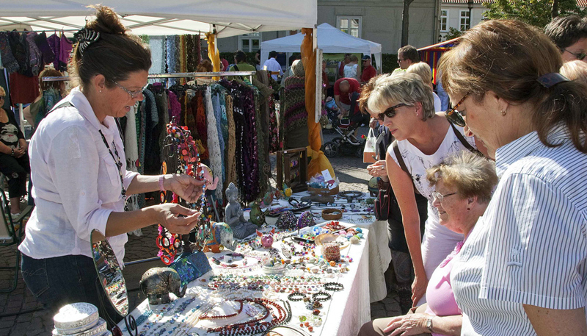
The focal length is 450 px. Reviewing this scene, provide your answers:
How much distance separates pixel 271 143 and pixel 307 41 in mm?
1320

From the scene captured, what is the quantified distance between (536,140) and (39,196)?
151 centimetres

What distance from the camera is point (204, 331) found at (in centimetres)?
174

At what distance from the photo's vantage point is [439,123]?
230 centimetres

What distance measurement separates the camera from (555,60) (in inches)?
37.4

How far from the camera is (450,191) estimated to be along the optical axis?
183 cm

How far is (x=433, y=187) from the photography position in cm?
208

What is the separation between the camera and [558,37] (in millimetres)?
2658

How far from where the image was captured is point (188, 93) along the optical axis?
4371 mm

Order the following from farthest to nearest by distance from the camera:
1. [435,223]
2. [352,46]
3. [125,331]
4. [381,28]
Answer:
[381,28] > [352,46] > [435,223] > [125,331]

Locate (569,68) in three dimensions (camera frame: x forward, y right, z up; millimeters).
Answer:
(1361, 834, 302)

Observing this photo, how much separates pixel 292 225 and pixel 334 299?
1.14m

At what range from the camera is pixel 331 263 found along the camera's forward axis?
7.88 ft

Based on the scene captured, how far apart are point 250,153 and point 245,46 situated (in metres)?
17.9

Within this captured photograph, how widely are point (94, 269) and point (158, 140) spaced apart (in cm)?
277

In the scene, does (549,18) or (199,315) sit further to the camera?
(549,18)

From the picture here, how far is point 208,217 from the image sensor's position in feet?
8.26

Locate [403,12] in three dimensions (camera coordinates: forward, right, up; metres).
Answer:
(17.75, 4.36, 6.11)

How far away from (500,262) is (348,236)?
2036 millimetres

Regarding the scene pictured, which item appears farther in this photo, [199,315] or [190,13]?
[190,13]

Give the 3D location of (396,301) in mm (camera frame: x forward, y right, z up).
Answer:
(3561, 816, -1051)

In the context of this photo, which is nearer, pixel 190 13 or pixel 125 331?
pixel 125 331

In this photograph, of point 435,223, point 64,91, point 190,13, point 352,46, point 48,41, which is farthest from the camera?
point 352,46
